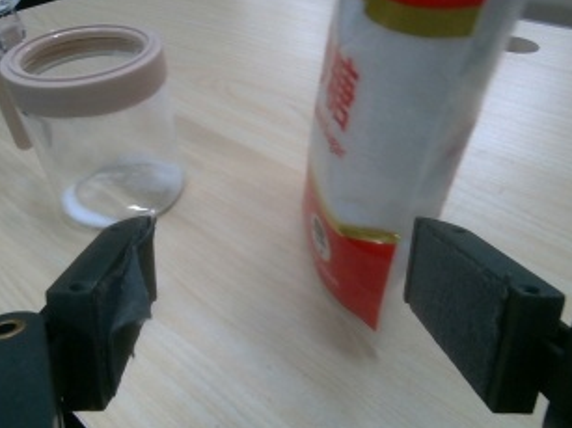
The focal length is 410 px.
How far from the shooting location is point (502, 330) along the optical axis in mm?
74

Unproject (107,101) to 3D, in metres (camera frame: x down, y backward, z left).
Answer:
(-0.052, -0.179, 0.083)

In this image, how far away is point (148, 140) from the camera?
0.21 metres

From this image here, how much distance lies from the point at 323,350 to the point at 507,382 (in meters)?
0.12

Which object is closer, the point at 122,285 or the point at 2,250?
the point at 122,285

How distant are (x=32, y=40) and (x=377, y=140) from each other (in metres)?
0.19

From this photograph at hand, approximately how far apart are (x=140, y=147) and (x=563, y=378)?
195 millimetres

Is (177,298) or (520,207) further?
(520,207)

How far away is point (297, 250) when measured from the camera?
22.7 cm

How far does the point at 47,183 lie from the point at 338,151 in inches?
8.55

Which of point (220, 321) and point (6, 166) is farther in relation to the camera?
point (6, 166)

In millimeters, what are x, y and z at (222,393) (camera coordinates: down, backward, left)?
(75, -168, 27)

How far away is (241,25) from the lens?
483 mm

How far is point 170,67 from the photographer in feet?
1.31

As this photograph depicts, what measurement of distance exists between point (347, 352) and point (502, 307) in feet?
0.39

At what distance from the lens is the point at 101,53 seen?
0.730 ft

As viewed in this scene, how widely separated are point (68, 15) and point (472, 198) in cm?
53.2

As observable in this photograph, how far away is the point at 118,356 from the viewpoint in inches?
2.78

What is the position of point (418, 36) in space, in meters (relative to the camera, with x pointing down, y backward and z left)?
(-0.044, -0.104, -0.032)

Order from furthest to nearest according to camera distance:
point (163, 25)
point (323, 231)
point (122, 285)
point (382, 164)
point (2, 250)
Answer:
1. point (163, 25)
2. point (2, 250)
3. point (323, 231)
4. point (382, 164)
5. point (122, 285)

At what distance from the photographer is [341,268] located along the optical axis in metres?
0.17

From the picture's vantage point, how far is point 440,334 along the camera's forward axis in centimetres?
9.3

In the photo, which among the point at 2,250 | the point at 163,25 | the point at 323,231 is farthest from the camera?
the point at 163,25
